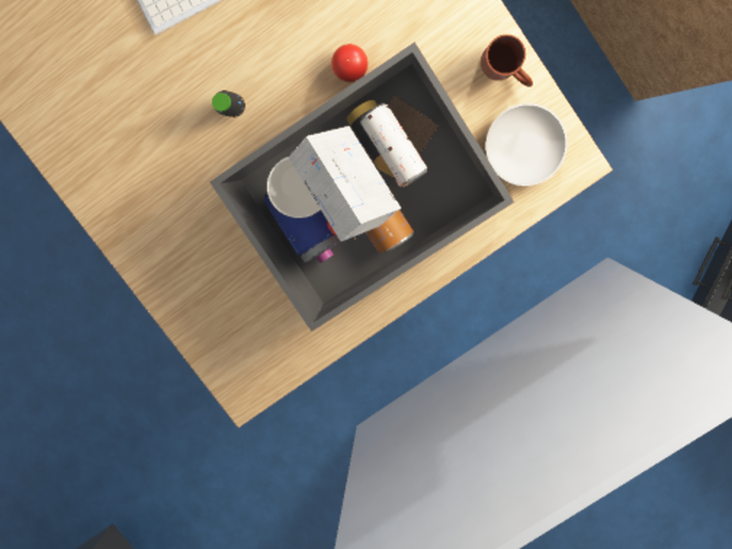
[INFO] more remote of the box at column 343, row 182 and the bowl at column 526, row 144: the bowl
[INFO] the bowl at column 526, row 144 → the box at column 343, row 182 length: 0.40m
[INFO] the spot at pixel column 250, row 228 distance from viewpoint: 1.28m
